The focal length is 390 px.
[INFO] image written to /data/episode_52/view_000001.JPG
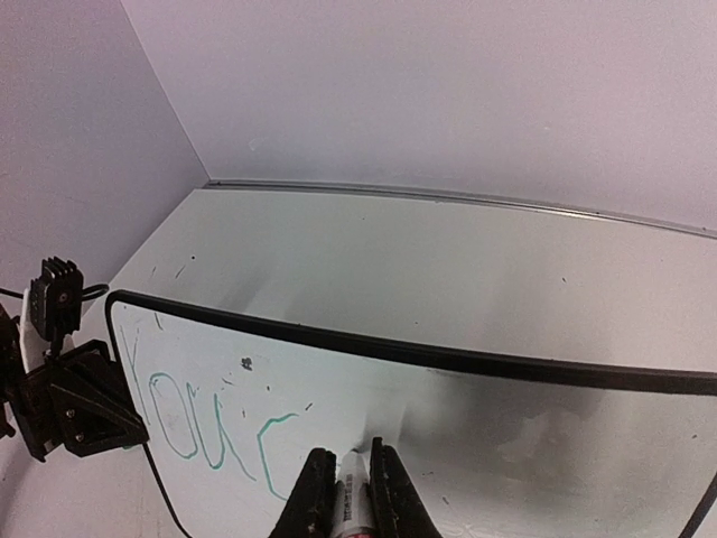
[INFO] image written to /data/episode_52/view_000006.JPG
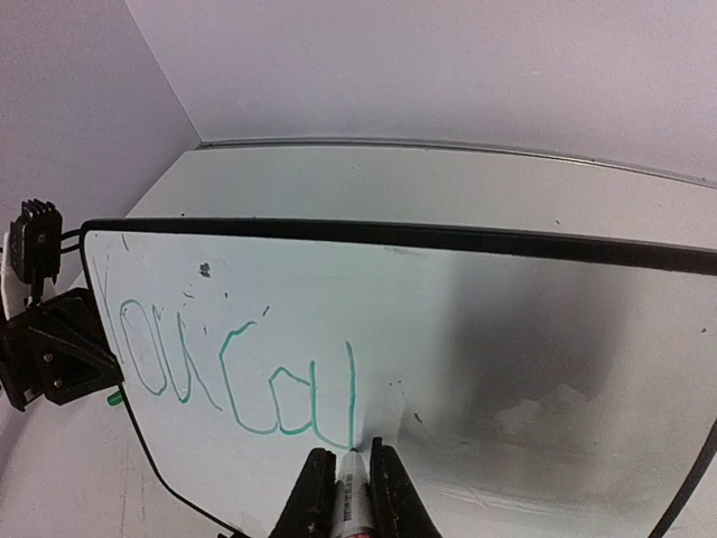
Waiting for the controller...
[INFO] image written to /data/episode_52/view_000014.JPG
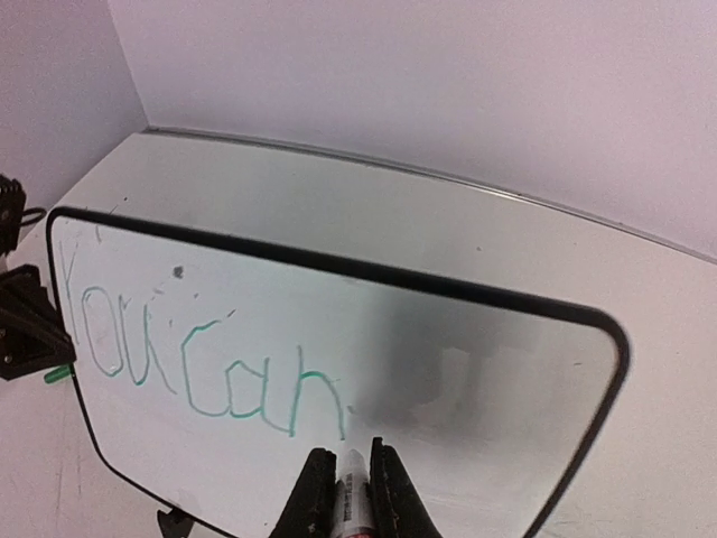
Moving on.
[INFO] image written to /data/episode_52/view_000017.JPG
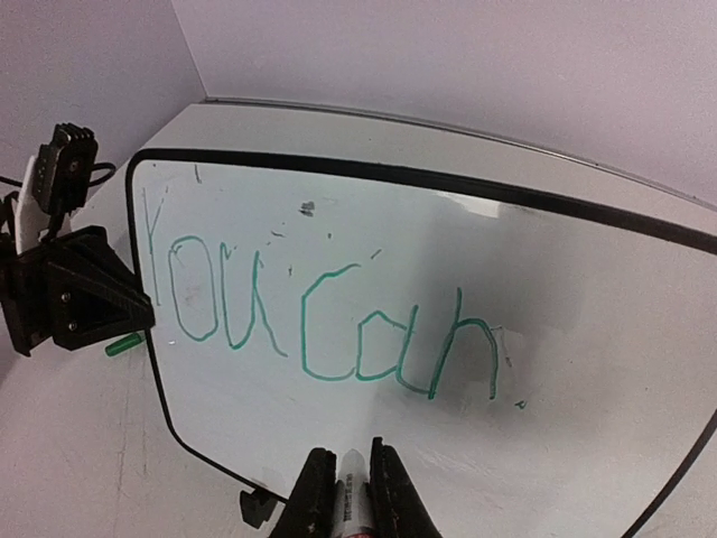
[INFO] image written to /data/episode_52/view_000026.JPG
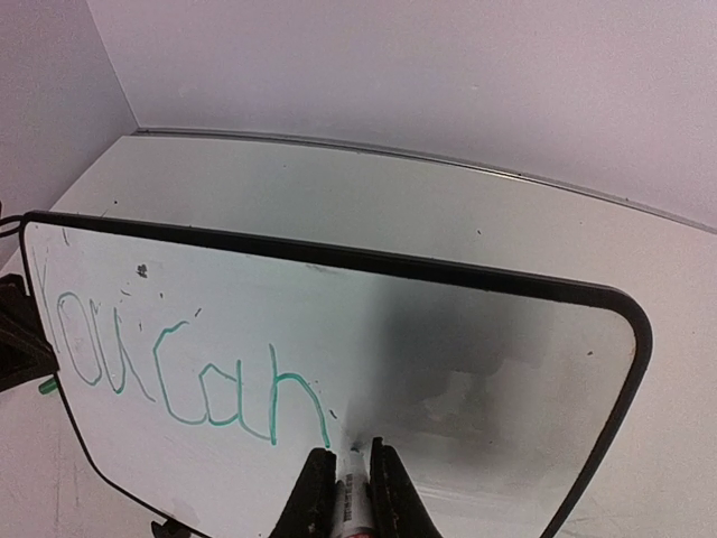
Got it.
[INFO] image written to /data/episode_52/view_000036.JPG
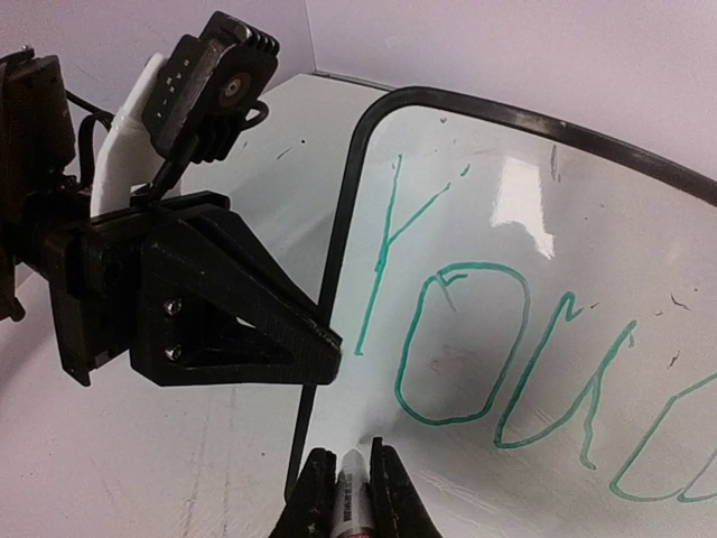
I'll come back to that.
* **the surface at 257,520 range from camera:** 19.7 cm.
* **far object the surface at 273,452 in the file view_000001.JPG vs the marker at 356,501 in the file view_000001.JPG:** The surface at 273,452 in the file view_000001.JPG.
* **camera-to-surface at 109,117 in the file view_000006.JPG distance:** 53.3 cm.
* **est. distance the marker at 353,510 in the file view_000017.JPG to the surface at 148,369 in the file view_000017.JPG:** 31.6 cm.
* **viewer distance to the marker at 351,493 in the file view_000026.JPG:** 7.6 cm.
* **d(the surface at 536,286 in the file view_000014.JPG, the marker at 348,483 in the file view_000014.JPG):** 34.1 cm.
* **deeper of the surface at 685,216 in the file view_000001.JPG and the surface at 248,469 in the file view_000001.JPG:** The surface at 685,216 in the file view_000001.JPG.
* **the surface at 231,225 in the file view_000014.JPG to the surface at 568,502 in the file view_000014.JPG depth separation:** 21.0 cm.
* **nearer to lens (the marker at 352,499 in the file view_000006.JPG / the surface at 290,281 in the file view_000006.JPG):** The marker at 352,499 in the file view_000006.JPG.
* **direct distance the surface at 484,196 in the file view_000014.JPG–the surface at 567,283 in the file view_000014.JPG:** 14.9 cm.
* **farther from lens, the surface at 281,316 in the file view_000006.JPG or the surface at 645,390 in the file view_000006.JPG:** The surface at 281,316 in the file view_000006.JPG.
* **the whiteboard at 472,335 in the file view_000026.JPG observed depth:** 10.6 cm.
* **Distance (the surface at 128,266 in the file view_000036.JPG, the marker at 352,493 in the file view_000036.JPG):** 10.3 cm.
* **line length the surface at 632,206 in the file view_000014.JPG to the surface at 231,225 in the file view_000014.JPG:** 51.0 cm.
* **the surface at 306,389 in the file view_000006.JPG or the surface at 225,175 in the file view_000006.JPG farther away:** The surface at 225,175 in the file view_000006.JPG.
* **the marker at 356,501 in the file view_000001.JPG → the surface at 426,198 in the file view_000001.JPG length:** 44.9 cm.
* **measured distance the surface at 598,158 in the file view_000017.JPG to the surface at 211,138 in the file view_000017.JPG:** 54.7 cm.
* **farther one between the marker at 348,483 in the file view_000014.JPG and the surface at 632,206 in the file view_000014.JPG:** The surface at 632,206 in the file view_000014.JPG.
